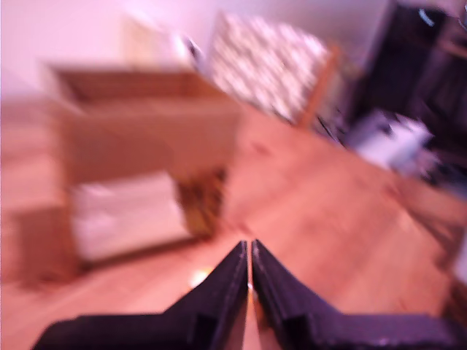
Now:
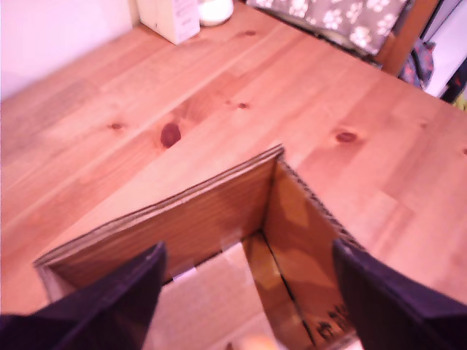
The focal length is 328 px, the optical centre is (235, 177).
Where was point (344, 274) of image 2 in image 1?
on the gripper
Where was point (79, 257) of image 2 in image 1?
moved
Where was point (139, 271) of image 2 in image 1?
on the gripper
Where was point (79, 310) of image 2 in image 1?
on the gripper
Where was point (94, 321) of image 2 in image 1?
on the gripper
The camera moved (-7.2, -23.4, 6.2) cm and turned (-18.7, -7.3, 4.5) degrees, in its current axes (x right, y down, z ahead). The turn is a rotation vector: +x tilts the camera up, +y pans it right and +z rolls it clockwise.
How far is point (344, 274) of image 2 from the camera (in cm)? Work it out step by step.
Same point in image 1: it moves with the camera, so can't triangulate
Estimated depth: about 11.4 cm
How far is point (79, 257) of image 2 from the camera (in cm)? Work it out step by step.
Same point in image 1: it moved, so can't triangulate
Estimated depth: about 17.7 cm
